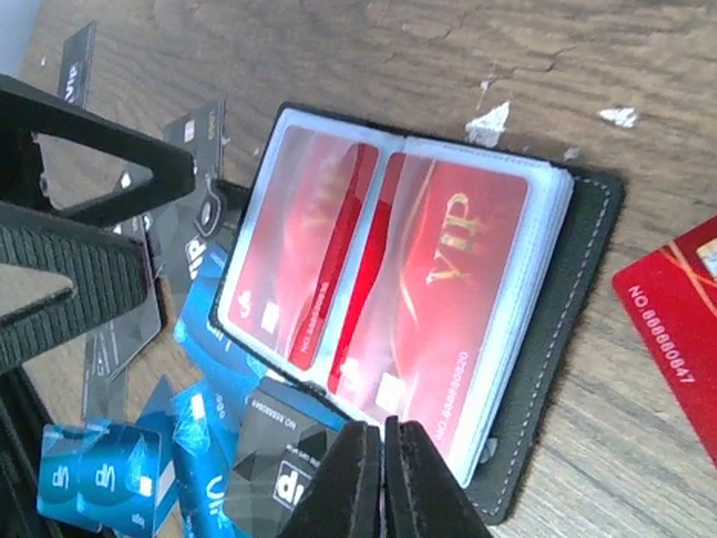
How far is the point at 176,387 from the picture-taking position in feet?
0.981

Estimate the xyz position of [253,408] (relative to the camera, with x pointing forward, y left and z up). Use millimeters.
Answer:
(252, 43, -58)

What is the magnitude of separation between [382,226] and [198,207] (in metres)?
0.132

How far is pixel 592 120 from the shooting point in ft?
0.552

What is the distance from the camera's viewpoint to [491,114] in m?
0.192

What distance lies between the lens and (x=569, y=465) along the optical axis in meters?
0.163

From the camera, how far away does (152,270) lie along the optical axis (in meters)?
0.324

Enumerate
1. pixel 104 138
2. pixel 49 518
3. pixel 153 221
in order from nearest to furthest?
pixel 104 138, pixel 153 221, pixel 49 518

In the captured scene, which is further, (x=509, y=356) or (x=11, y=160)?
(x=11, y=160)

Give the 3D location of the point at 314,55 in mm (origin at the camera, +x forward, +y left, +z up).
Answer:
(255, 19, 92)

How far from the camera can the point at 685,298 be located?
14.7 cm

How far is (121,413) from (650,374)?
27.7 centimetres

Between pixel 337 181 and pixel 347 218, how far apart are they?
0.053ft

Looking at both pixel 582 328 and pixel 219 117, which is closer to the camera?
pixel 582 328

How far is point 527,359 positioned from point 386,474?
0.099 metres

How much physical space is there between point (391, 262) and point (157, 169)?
0.091m

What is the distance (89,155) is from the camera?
403 millimetres

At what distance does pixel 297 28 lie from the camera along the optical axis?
0.873ft

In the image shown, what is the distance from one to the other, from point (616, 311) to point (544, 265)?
0.022 metres

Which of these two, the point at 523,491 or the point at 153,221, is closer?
the point at 523,491

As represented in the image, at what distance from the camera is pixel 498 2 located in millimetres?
194

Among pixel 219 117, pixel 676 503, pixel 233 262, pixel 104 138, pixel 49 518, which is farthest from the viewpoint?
pixel 49 518

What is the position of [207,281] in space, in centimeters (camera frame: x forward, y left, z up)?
(28.5, 7.1, -0.6)
